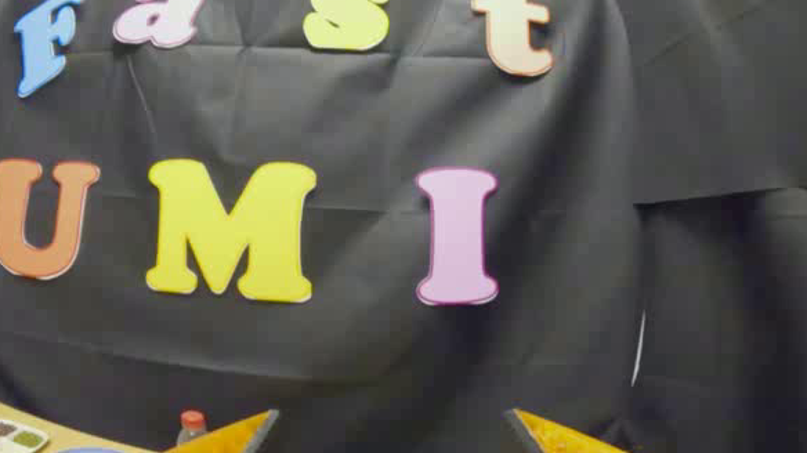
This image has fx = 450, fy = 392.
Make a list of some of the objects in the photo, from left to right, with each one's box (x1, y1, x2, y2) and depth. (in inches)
yellow foam letter: [145, 159, 316, 302]; 33.9 in
pink foam letter: [416, 167, 497, 305]; 34.3 in

